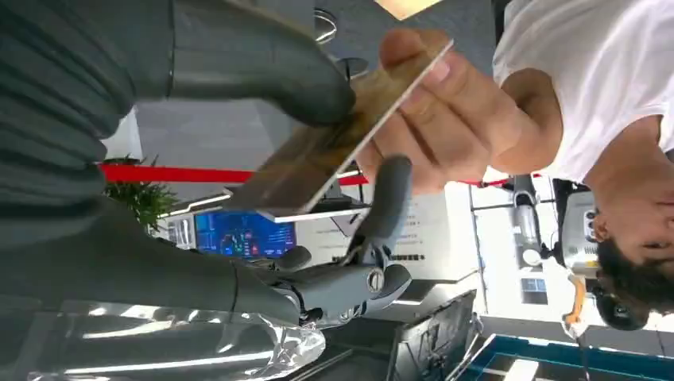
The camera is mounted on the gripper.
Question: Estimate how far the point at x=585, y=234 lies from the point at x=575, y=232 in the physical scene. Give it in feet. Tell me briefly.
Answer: Approximately 0.1 feet.

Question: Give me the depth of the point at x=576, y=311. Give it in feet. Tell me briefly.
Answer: Its depth is about 4.6 feet.

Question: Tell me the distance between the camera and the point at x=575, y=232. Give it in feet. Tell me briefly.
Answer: The point at x=575, y=232 sits about 4.4 feet away.

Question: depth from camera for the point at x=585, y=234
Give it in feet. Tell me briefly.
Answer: That's 4.3 feet.

